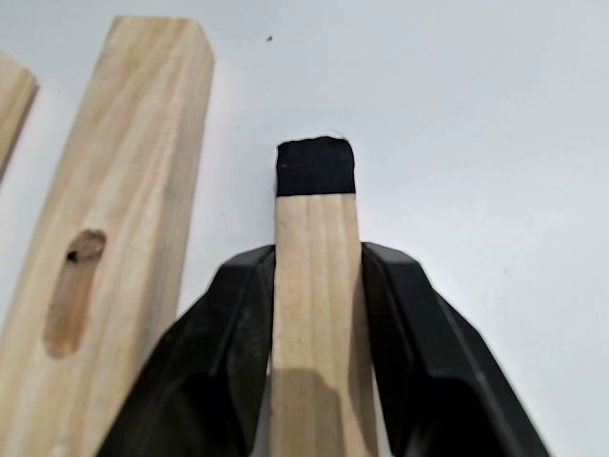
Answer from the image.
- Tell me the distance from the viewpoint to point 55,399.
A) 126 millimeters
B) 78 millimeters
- B) 78 millimeters
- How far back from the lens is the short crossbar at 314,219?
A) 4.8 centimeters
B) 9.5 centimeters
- B) 9.5 centimeters
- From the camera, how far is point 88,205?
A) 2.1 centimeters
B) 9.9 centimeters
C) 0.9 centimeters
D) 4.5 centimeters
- B) 9.9 centimeters
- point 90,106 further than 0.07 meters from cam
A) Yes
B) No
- A) Yes
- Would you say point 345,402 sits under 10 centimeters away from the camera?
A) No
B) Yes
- B) Yes
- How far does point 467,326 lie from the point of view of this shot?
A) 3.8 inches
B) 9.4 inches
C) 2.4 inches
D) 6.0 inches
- C) 2.4 inches
